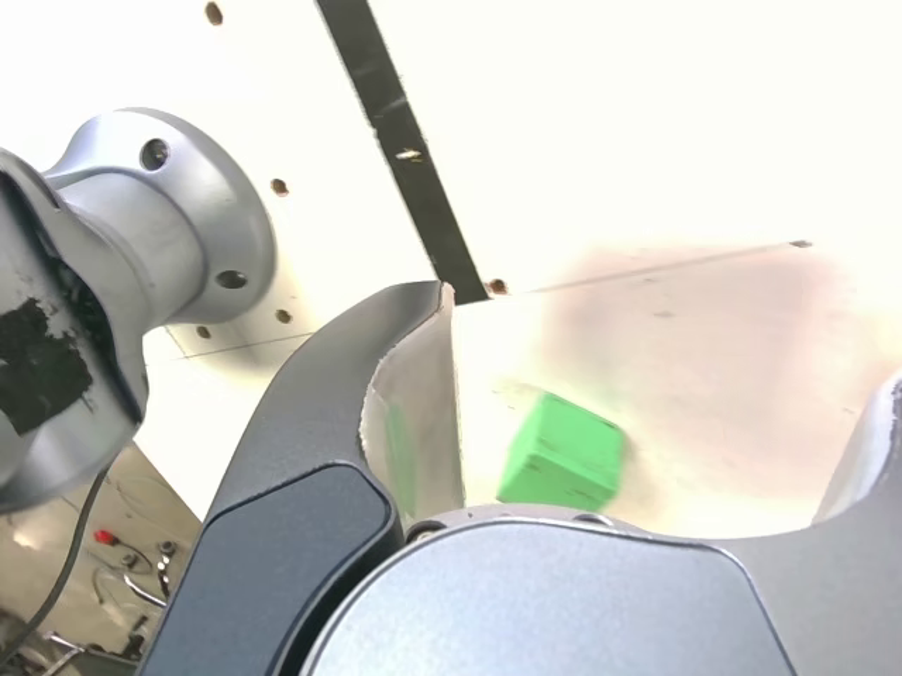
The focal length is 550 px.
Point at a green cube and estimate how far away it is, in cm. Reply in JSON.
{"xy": [565, 451], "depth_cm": 23.5}
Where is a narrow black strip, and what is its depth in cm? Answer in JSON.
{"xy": [355, 34], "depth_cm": 19.3}
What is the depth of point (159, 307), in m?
0.230
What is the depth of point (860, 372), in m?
0.209
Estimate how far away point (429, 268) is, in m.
0.239
